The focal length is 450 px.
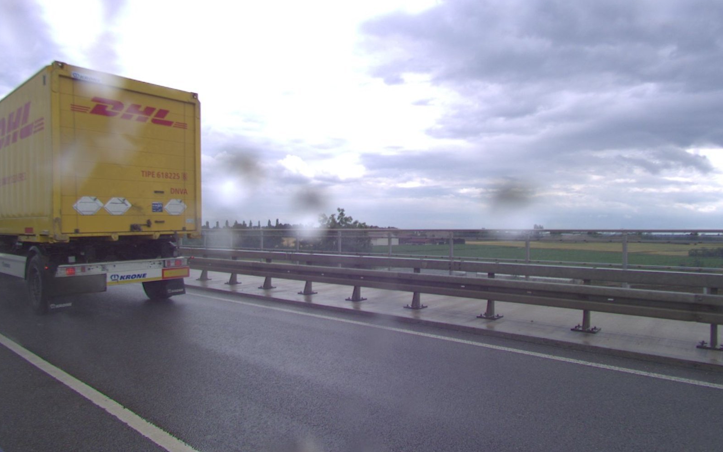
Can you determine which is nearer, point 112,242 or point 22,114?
point 112,242

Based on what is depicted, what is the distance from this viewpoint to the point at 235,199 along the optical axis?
709 centimetres

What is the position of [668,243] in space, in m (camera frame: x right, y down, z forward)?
(5.42, 0.30, 8.24)

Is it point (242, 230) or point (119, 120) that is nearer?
point (119, 120)

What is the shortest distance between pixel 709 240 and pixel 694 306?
136 inches

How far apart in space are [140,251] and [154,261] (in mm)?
236

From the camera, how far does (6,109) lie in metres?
8.46

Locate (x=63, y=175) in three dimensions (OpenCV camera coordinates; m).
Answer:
(-4.35, -0.71, 6.44)

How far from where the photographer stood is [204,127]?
6648 mm

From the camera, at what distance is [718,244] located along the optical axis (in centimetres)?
784

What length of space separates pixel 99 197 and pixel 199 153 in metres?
1.49

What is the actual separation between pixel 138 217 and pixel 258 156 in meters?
2.25

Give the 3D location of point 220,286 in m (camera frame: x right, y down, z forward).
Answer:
(-2.24, 0.93, 7.12)

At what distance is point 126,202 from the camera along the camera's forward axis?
5680 mm

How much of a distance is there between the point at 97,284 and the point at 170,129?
223cm

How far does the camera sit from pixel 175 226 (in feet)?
20.5

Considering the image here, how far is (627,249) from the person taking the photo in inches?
341

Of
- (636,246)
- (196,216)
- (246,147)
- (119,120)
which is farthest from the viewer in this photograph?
(636,246)

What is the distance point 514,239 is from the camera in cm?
996

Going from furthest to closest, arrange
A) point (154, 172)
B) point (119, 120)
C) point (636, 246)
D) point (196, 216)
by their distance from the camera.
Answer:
point (636, 246) → point (196, 216) → point (154, 172) → point (119, 120)

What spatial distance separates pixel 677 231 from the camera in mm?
8199

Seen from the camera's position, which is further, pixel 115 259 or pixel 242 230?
pixel 242 230

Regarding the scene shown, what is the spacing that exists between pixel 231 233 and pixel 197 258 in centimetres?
64
